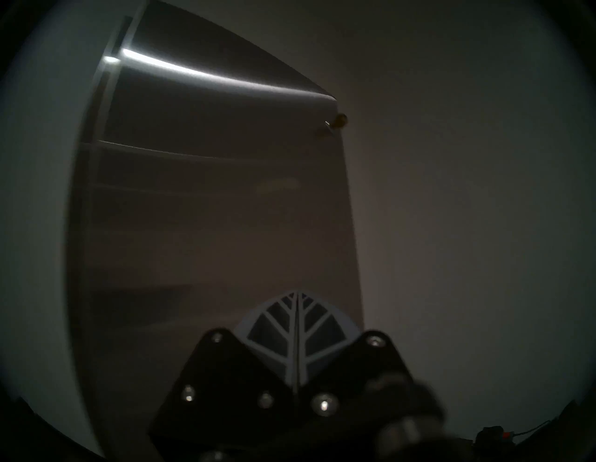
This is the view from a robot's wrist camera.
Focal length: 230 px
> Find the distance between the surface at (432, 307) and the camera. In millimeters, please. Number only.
479
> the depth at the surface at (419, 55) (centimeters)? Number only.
45.4
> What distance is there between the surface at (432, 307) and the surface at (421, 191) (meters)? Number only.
0.262
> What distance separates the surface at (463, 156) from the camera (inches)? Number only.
16.6
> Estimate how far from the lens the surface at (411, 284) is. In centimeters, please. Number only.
50.9
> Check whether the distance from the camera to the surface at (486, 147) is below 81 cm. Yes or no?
Yes.
